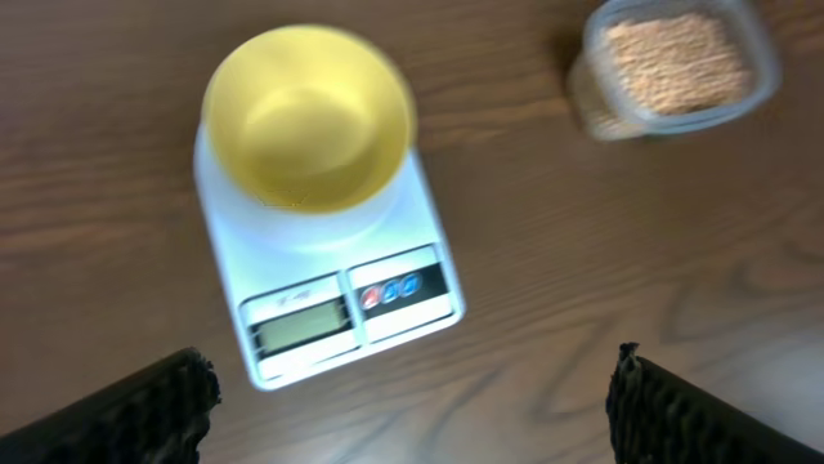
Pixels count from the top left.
What's the along-axis gap between the gripper tips and the display?
156 millimetres

Along the line the hand is pointing, how far ahead of the fingertips does the scale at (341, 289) lie?
172 millimetres

The scale, left of the hand or right of it?
left

